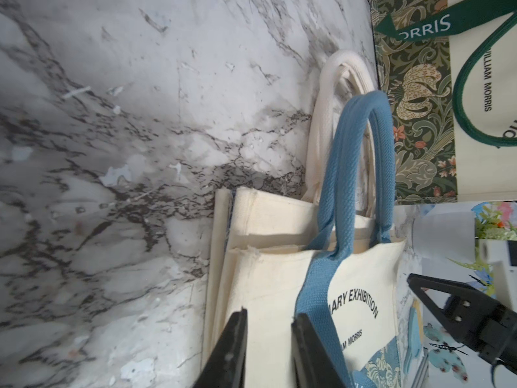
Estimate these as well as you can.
1. For a student exercise: find the displacement, in the gripper frame, from the fingertips to the canvas bag at column 511, row 46. Answer in cm. Answer in JSON. Positive means right and up and forward.
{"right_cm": 30.2, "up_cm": 12.4, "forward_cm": 25.7}
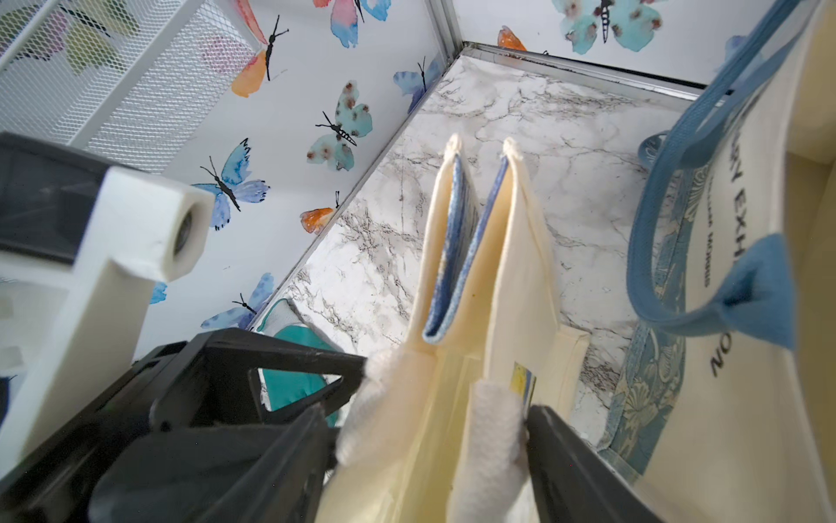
2. For a student exercise: find the displacement, in the gripper frame, from the fingertips to the strap at column 756, row 289. Answer in cm. Answer in JSON. Positive means right and up and forward.
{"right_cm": 12.0, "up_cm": 3.2, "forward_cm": 2.8}
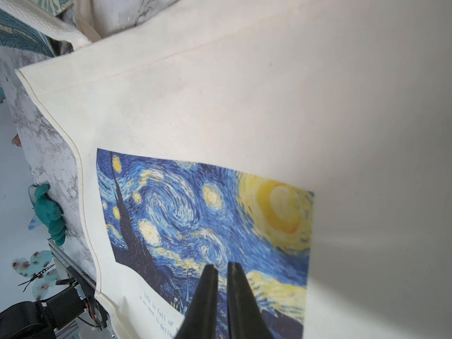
3. For a student exercise: find the displacement, in the gripper frame, from the fingertips to the strap. Answer in cm. Answer in JSON. Use signs: + is right and up and forward.
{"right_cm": -10.1, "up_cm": 10.7, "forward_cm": 10.1}
